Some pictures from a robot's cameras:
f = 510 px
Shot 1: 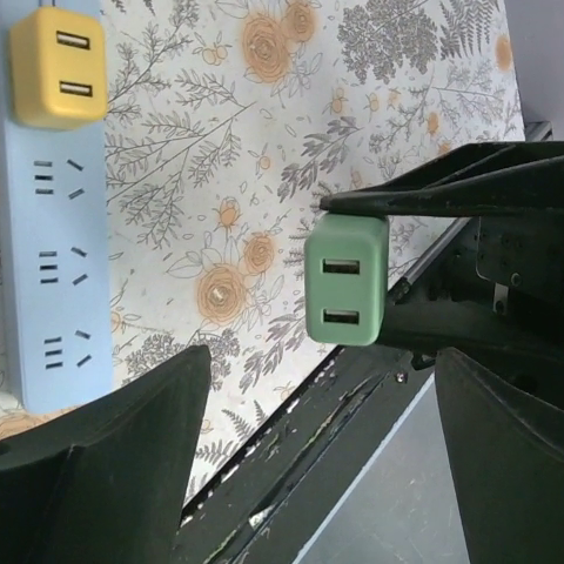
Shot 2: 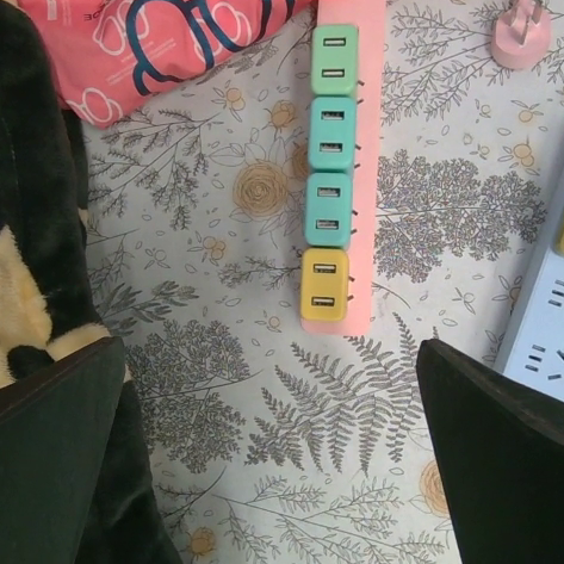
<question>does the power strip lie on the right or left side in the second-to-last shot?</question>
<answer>left</answer>
